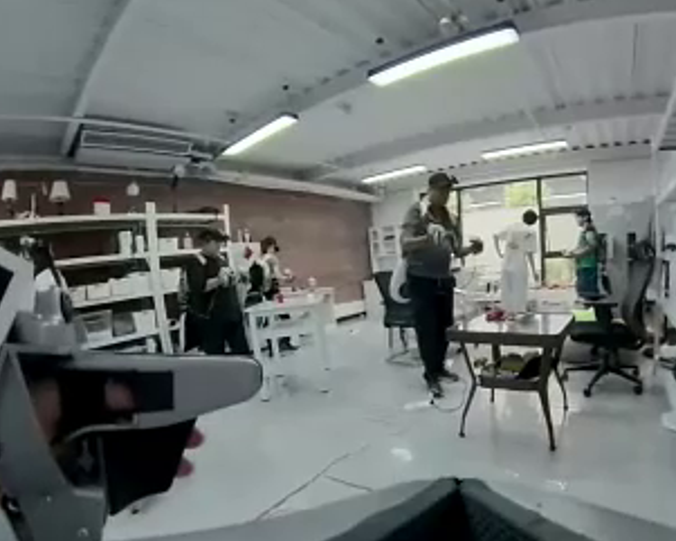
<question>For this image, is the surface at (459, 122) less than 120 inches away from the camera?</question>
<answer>no</answer>
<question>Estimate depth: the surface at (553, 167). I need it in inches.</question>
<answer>167.7 inches</answer>
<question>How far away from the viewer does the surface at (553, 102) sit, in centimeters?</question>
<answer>327.7 centimeters</answer>
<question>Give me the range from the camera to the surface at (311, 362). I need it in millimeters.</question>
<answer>3920 millimeters</answer>
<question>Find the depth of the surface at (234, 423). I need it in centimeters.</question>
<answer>250.8 centimeters</answer>
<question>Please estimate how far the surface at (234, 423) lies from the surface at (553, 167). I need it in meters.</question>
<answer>5.064 meters</answer>
